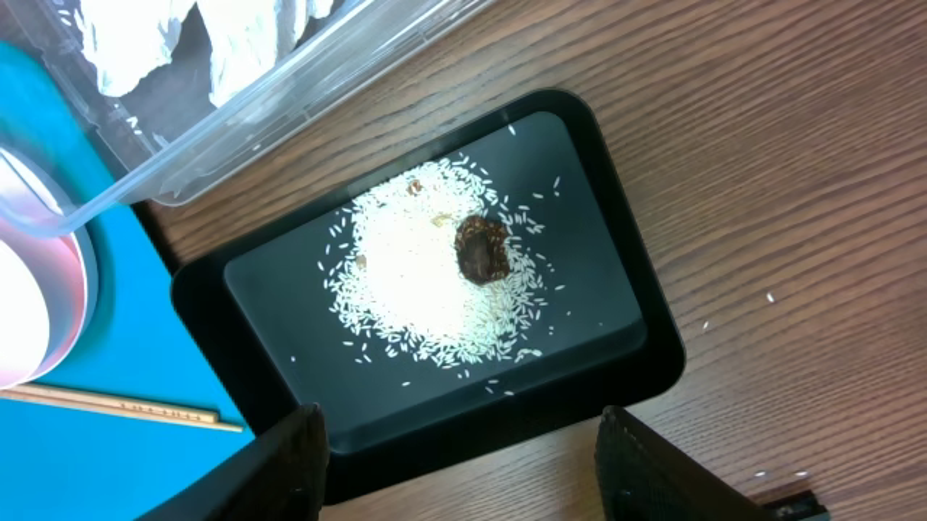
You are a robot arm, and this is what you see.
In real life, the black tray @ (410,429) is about 28.0 cm long.
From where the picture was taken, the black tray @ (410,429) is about 34.2 cm away.
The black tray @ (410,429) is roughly 19.7 cm across.
